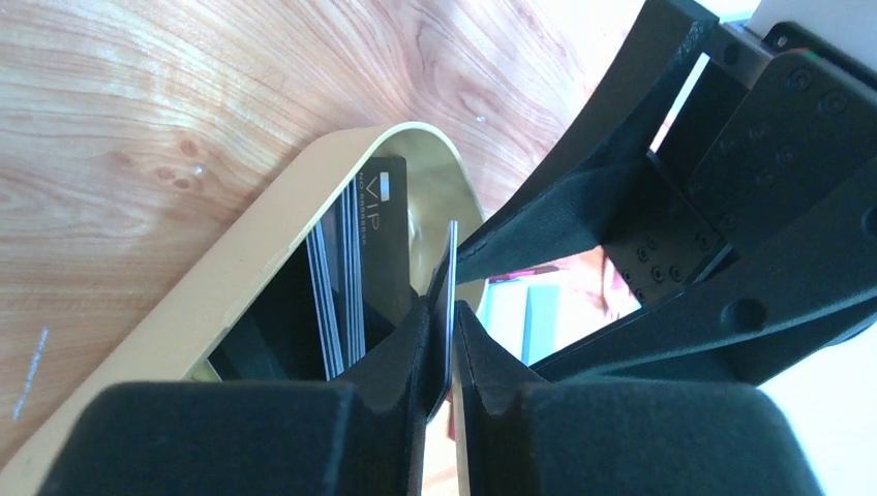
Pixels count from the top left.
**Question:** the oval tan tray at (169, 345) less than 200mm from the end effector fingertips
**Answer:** Yes

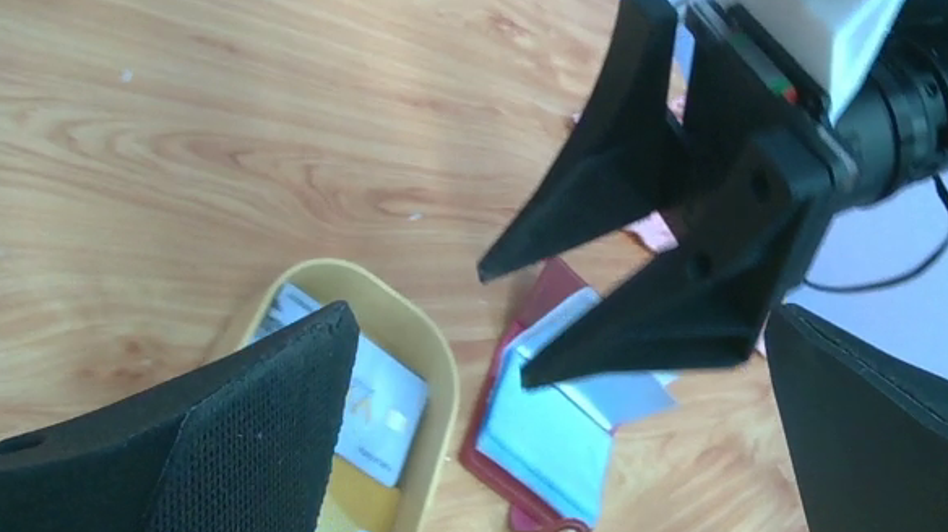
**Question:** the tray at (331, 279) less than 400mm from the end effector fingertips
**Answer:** Yes

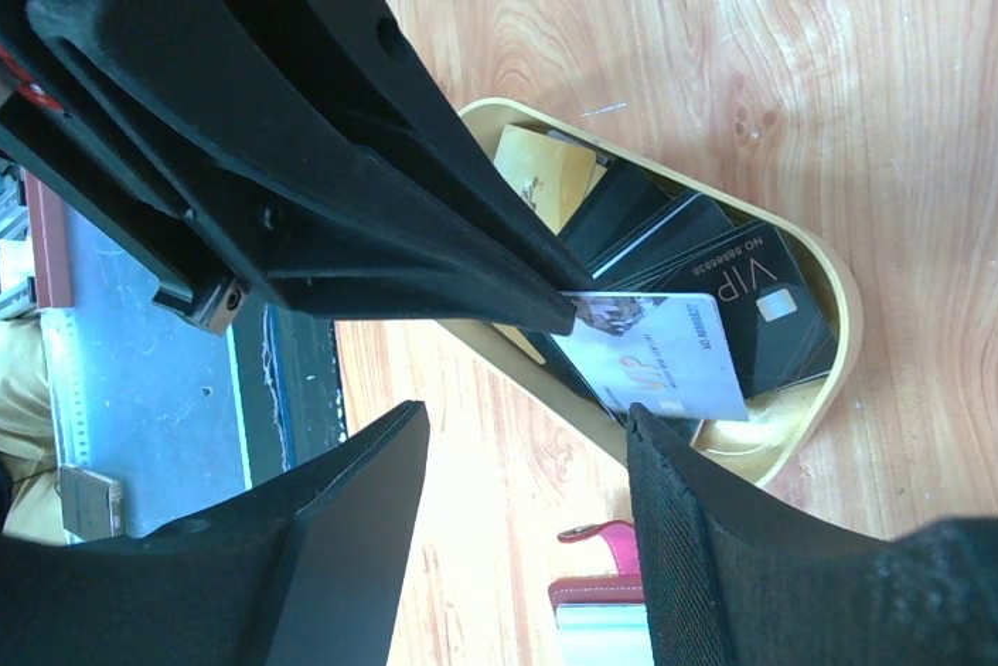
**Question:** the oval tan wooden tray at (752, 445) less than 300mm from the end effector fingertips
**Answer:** Yes

